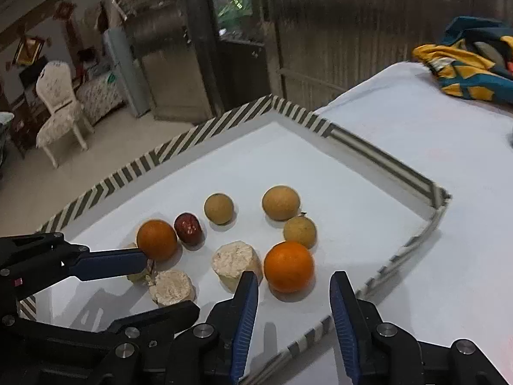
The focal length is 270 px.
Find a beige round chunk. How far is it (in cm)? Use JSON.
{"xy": [235, 257], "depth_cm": 16.5}
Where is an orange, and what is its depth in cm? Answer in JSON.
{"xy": [288, 263], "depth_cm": 15.3}
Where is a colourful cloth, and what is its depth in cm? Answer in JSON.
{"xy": [484, 59], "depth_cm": 29.2}
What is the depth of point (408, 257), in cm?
16.5
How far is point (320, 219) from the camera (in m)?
0.204
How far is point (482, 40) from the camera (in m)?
0.333
